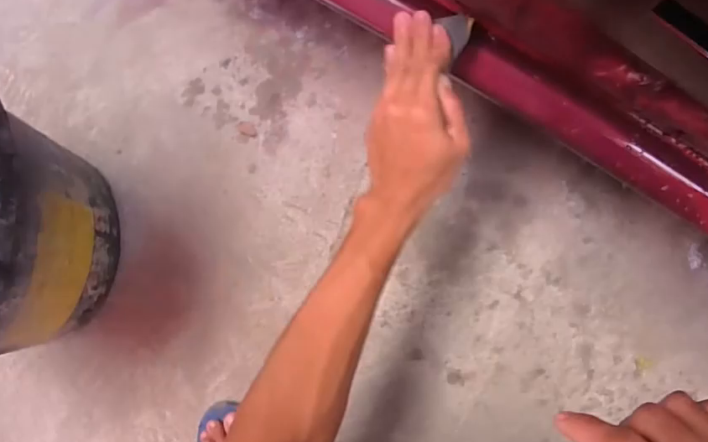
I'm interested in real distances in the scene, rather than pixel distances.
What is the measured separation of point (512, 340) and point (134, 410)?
51.5 centimetres

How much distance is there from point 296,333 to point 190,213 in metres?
0.329

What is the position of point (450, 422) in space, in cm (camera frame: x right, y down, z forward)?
(11.7, 25.2, 60.7)

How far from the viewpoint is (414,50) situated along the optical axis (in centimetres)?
44.4

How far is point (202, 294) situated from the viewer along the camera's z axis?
64.3 centimetres

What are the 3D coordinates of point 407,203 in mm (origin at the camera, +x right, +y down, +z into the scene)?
(44, -15, 433)

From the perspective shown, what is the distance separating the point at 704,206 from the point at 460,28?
0.285m

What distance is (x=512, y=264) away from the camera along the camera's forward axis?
2.088 feet

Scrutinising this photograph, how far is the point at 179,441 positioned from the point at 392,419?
0.290m

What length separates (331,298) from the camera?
1.343ft

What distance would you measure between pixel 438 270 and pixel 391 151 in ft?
0.826

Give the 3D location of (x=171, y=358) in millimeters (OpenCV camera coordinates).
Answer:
(-245, 173, 635)

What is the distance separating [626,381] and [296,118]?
56.3 centimetres

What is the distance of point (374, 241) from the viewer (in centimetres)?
42.4

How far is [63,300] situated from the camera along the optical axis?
0.510 meters

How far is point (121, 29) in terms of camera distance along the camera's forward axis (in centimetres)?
70.9

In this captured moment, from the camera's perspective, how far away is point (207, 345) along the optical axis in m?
0.635

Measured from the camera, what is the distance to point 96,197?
0.601m
